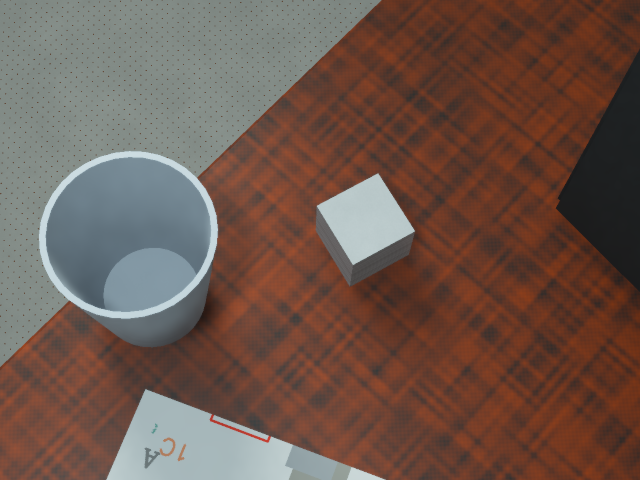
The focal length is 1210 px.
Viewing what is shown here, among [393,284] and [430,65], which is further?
[430,65]

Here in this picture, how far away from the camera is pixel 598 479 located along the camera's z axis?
612 mm

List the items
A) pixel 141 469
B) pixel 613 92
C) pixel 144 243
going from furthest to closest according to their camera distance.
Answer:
pixel 613 92 → pixel 144 243 → pixel 141 469

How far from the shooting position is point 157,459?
586 millimetres

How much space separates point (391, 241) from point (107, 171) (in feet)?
0.485

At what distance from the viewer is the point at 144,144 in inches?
64.97

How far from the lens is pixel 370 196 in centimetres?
62.2

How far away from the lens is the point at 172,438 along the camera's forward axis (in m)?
0.590

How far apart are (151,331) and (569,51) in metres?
0.295

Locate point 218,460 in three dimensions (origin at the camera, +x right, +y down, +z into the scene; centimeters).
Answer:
(-4.9, 10.7, 58.7)

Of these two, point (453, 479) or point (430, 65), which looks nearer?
point (453, 479)

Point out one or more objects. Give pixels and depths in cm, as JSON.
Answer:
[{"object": "cup", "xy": [132, 245], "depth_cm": 63.8}]

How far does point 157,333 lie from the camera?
589 mm

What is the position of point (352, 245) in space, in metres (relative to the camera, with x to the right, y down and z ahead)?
(0.017, 0.003, 0.613)

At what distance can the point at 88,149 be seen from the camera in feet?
5.401

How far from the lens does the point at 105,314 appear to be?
21.10 inches

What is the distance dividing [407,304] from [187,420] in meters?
0.133
